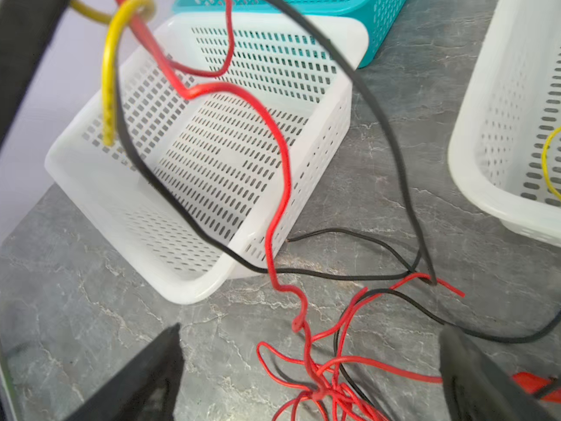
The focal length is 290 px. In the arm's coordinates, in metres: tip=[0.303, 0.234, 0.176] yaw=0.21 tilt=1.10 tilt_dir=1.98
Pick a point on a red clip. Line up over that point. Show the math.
Red clip: pixel (541, 384)
Where the gripper would land: (386, 366)
Offset right in the picture ≈ 0.096 m
Offset up in the picture ≈ -0.012 m
Picture right, in the arm's axes = (cos(yaw), sin(yaw)) = (cos(0.21), sin(0.21)) = (0.978, 0.208)
Picture up, in the arm's axes = (-sin(yaw), cos(yaw)) = (-0.208, 0.978)
Move = offset right × picture right + offset up × picture up = 0.096 × (0.978, 0.208) + (-0.012) × (-0.208, 0.978) = (0.096, 0.008) m
Target = tip + move = (0.303, 0.234) + (0.096, 0.008) = (0.399, 0.242) m
Distance to move = √(0.096² + 0.008²) = 0.096 m
Lined up already (within 0.02 m)? 0.096 ≥ 0.02, so no
